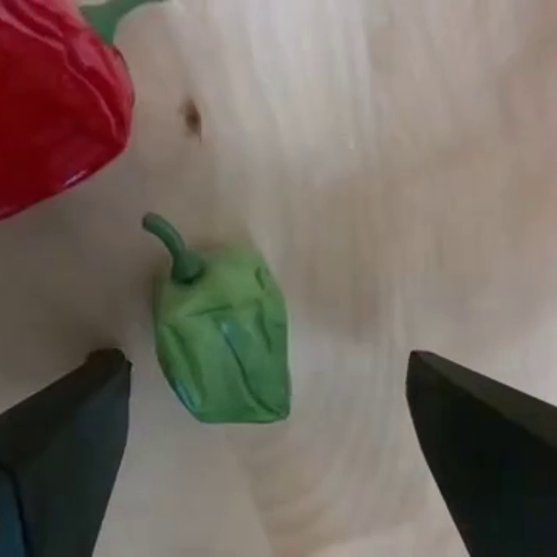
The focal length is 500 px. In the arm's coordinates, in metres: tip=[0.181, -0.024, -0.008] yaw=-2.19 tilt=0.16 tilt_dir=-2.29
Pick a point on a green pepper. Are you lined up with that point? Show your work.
Green pepper: at (225, 344)
Going straight down, the gripper lands at: (276, 366)
Offset right in the image ≈ -0.014 m
Offset up in the image ≈ 0.016 m
Image right, in the arm's axes = (cos(yaw), sin(yaw)) = (cos(-2.19), sin(-2.19)) = (-0.580, -0.814)
Image up, in the arm's axes = (-sin(yaw), cos(yaw)) = (0.814, -0.580)
Move = offset right × image right + offset up × image up = -0.014 × (-0.580, -0.814) + 0.016 × (0.814, -0.580) = (0.021, 0.002) m
Goal = tip + move = (0.181, -0.024) + (0.021, 0.002) = (0.202, -0.022) m
Distance to move = √(0.021² + 0.002²) = 0.021 m
Lined up (within 0.02 m)? 0.021 ≥ 0.02, so no
